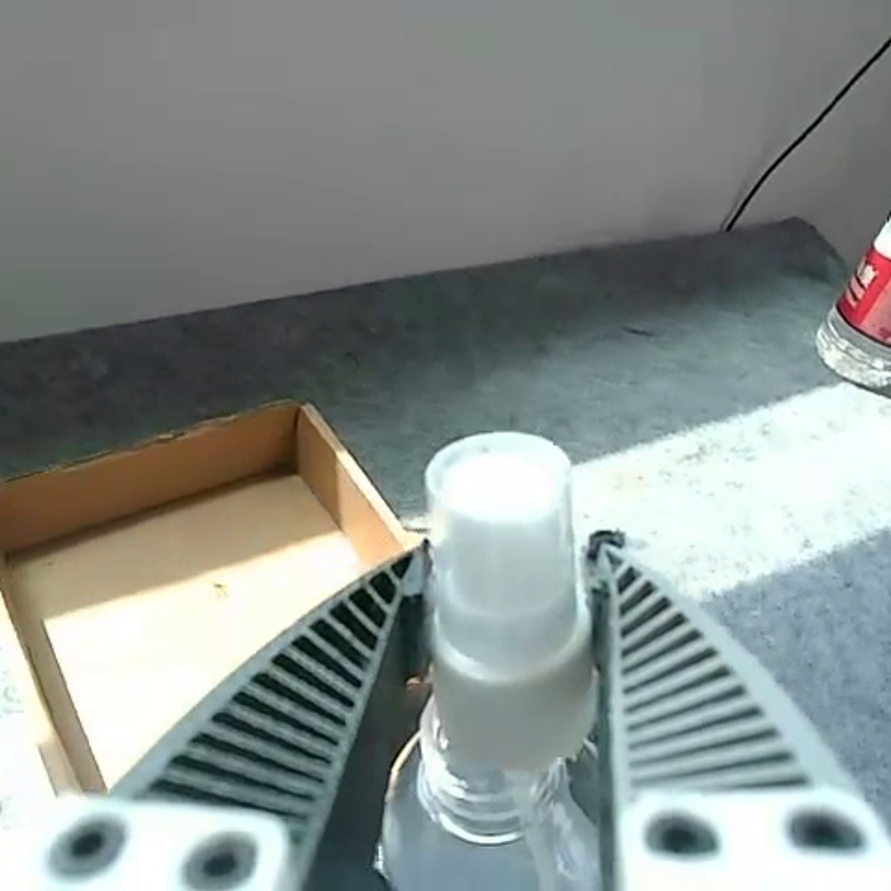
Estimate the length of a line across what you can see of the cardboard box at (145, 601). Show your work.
Real size ≈ 15.1 cm
Edges: (9, 652), (391, 512)
Apparent size = √((391 - 9)² + (652 - 512)²) = 407 px
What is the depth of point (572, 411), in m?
0.50
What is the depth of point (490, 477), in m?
0.12
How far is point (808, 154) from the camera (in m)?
0.69
